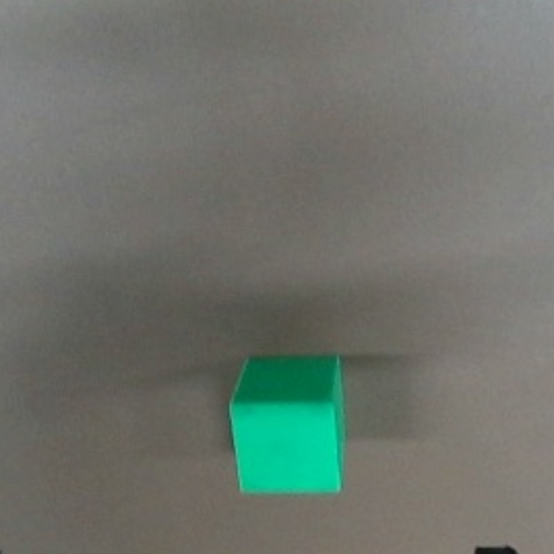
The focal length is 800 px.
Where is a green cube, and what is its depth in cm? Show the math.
Position in the image: (290, 428)
Edge pixels: (285, 357), (289, 494)
Apparent size = sqrt((289 - 285)^2 + (494 - 357)^2) = 137 px
Real size: about 4.8 cm
Distance = focal length * real size / apparent size = 800 * 4.8 / 137 = 28.0 cm
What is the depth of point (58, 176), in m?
0.280
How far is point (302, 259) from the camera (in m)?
0.280
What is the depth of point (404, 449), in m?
0.304
